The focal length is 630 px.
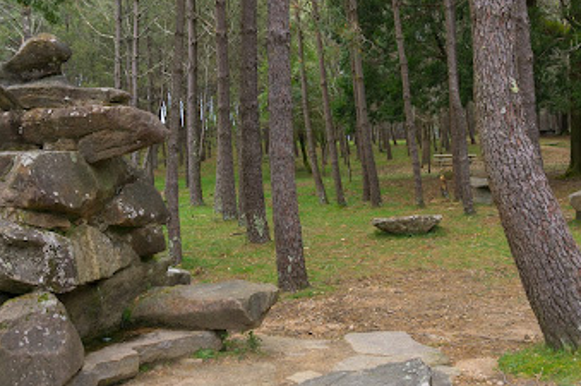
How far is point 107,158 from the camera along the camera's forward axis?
7044 millimetres

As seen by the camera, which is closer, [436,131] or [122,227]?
[122,227]

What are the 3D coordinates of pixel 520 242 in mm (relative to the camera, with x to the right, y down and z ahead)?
(2044, 442, 5444)

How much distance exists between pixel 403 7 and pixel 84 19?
1967 centimetres

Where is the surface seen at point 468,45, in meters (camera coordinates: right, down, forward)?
(5.90, -4.87, 20.38)

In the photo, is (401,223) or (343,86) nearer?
(401,223)

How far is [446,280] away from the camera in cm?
997

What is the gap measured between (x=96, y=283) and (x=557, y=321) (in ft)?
15.3

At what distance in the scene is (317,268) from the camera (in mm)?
11547

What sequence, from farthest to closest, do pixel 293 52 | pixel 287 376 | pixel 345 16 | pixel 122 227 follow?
pixel 293 52 > pixel 345 16 > pixel 122 227 > pixel 287 376

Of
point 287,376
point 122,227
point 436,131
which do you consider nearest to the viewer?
point 287,376

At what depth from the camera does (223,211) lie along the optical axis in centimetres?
1914

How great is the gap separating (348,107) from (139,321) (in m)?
18.2

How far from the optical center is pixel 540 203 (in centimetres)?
534

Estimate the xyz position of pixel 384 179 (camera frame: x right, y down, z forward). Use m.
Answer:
(4.32, -0.62, 28.44)

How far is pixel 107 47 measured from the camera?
130 feet

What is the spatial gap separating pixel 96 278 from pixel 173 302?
87cm

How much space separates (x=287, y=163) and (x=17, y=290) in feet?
14.2

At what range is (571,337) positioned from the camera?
5.39 m

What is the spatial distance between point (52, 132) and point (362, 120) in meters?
13.7

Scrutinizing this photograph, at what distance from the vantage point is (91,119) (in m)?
6.79

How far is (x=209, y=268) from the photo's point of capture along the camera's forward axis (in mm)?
11880

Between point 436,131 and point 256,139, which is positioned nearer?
point 256,139
